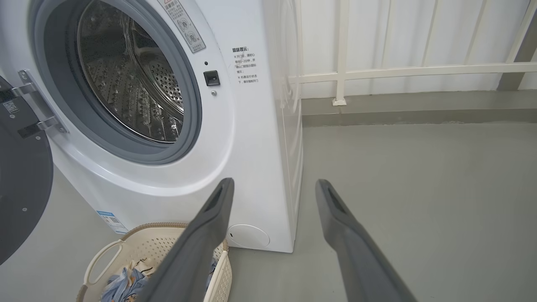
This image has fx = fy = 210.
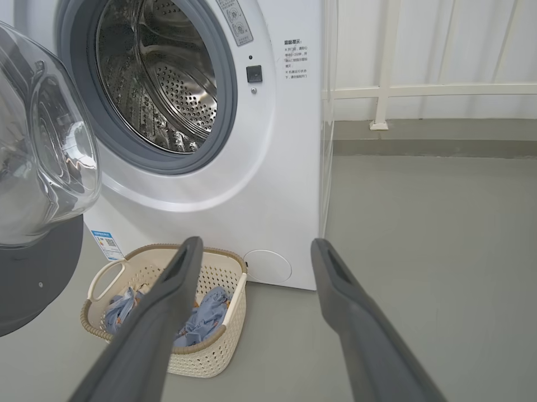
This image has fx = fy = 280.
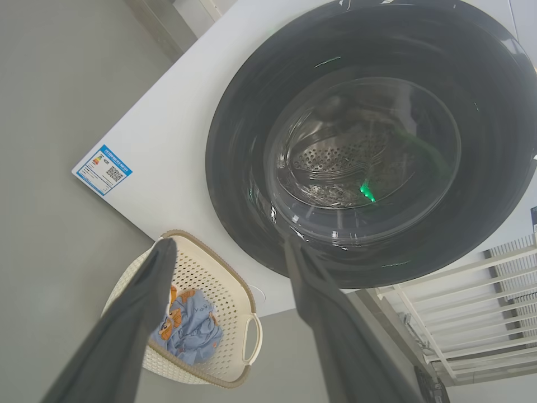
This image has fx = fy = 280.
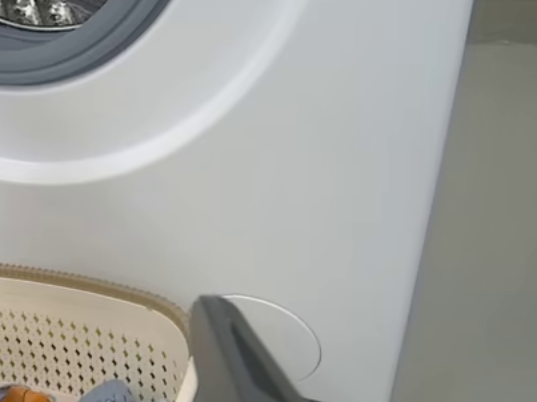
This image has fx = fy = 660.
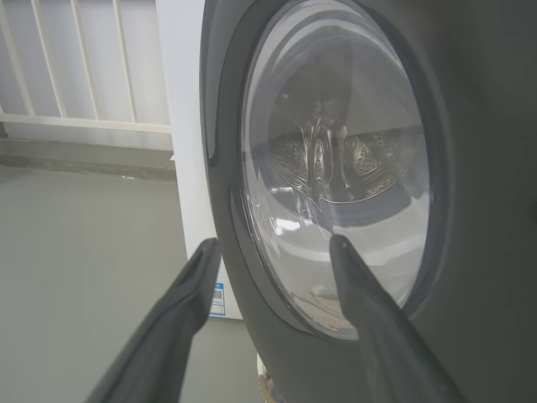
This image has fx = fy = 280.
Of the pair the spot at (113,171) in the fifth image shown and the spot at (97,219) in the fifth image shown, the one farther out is the spot at (113,171) in the fifth image shown.
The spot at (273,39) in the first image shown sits 27 centimeters from the camera.
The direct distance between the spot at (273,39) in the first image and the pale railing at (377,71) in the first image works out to 94 centimeters.
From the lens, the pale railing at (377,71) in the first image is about 101 centimeters away.
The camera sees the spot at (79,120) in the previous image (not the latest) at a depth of 46 centimeters.
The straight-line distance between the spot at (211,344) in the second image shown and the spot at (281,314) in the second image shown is 21 centimeters.
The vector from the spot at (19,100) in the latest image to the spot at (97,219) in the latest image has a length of 69 centimeters.
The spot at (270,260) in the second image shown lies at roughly 56 centimeters from the camera.
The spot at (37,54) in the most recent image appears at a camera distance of 108 centimeters.
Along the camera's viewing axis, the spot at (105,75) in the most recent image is 113 centimeters out.
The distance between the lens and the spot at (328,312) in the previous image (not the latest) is 50 centimeters.
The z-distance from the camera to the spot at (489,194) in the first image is 58 centimeters.
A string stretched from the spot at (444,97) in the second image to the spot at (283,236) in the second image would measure 106 centimeters.
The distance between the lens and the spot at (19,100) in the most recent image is 117 centimeters.
